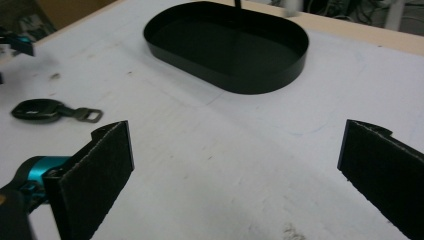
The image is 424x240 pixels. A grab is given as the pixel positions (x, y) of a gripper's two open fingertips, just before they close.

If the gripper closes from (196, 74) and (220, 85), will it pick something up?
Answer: No

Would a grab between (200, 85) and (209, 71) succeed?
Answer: Yes

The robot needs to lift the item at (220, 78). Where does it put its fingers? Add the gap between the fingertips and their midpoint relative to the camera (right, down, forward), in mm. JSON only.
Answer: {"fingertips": [[219, 100], [228, 73]], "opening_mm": 53, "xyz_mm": [17, -46, 295]}

